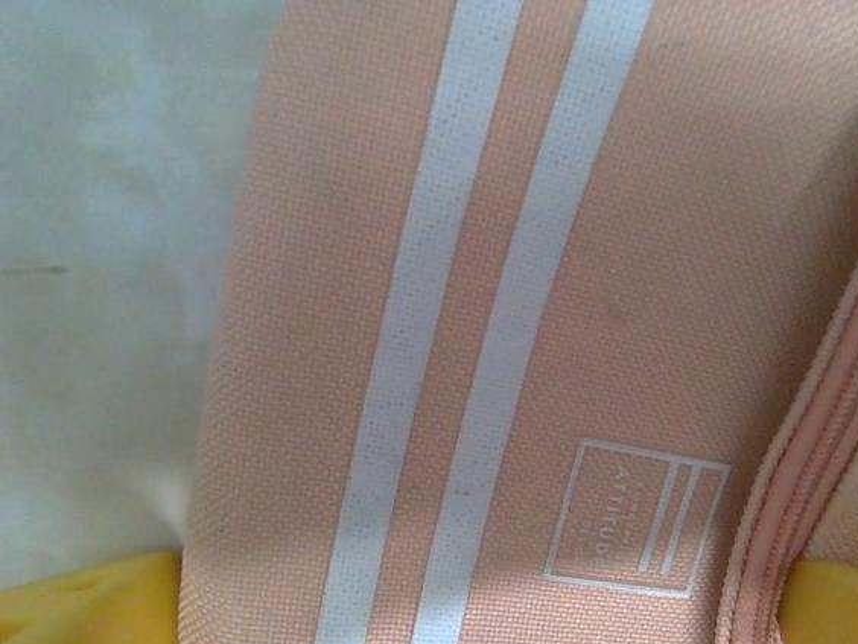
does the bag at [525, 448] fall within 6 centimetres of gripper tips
yes
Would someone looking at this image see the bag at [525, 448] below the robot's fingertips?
no
